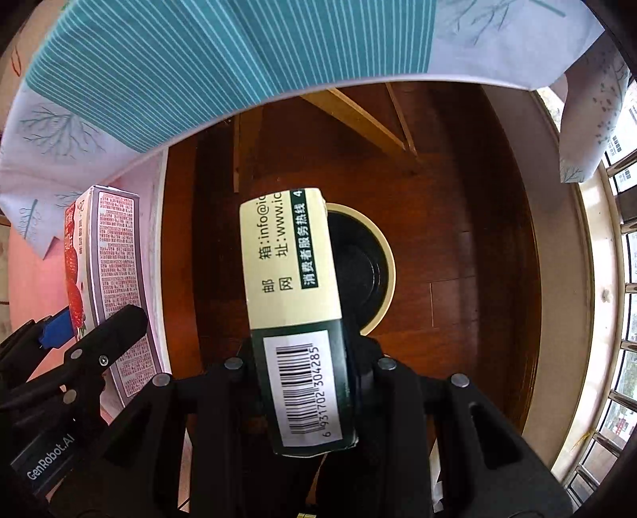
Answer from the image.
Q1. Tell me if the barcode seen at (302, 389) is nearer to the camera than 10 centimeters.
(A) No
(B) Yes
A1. B

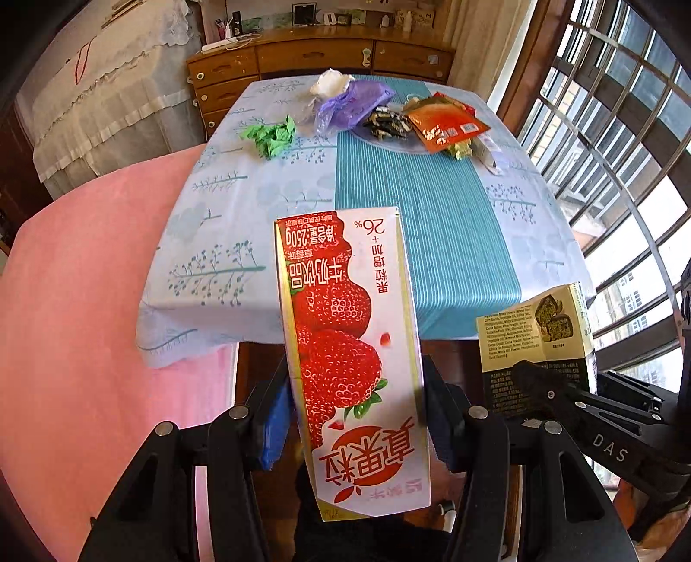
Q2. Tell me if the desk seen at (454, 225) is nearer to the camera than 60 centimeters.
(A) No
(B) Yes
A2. B

